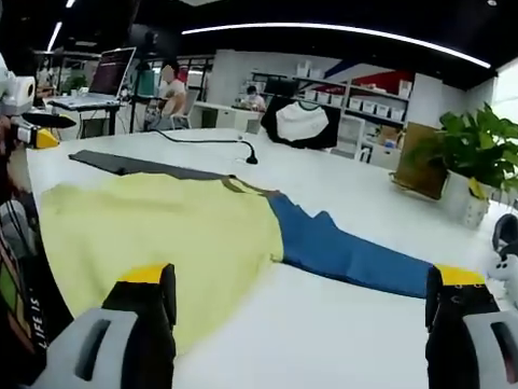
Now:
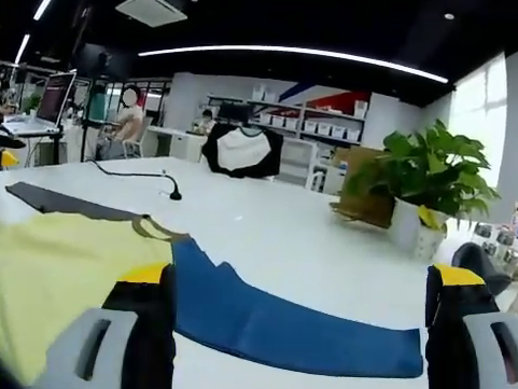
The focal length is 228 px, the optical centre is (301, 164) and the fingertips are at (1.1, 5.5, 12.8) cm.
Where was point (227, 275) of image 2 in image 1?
[327, 222]
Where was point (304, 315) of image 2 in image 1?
[396, 257]
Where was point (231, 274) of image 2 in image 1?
[329, 221]
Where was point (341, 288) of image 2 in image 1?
[412, 239]
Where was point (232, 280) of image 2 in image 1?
[331, 226]
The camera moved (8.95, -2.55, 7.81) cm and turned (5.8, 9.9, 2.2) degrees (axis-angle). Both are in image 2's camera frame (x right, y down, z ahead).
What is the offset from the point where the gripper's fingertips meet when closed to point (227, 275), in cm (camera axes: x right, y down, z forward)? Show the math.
Same point in image 1: (327, 222)
Lens distortion: too large to triangulate
Depth: about 29.3 cm
Right of the camera: about -10.8 cm
Down from the camera: about 16.2 cm
Offset = (right, down, depth) - fingertips = (-10.8, 16.2, 29.3) - (1.1, 5.5, 12.8) = (-11.9, 10.7, 16.5) cm
Is that point where the fingertips would close? no
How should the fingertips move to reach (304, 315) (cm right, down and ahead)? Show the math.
Same point in image 1: (396, 257)
Lens distortion: too large to triangulate
Depth: about 25.6 cm
Right of the camera: about 0.4 cm
Down from the camera: about 20.1 cm
Offset = (right, down, depth) - fingertips = (0.4, 20.1, 25.6) - (1.1, 5.5, 12.8) = (-0.7, 14.6, 12.8) cm
Is that point where the fingertips would close? no
